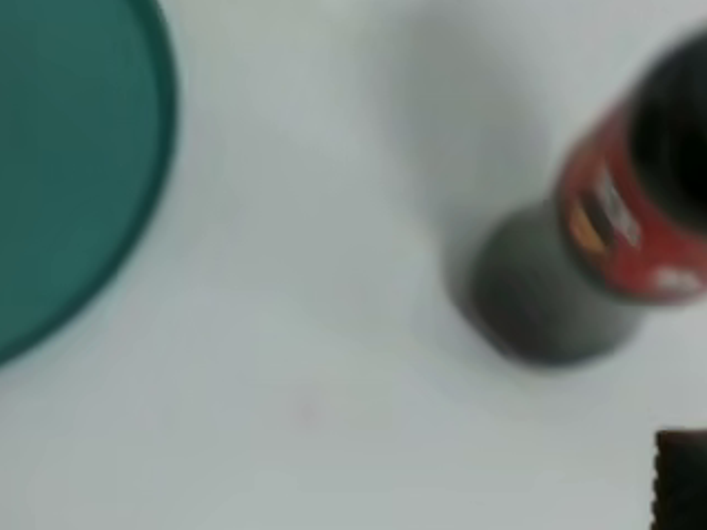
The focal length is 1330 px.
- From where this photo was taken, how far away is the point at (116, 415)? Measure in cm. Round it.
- ~43 cm
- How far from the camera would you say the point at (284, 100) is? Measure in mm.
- ~479 mm
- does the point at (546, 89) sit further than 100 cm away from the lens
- no
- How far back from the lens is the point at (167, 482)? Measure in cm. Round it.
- ~42 cm
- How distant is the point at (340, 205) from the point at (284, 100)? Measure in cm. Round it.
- ~4 cm
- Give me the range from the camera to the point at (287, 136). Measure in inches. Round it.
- ~19 in
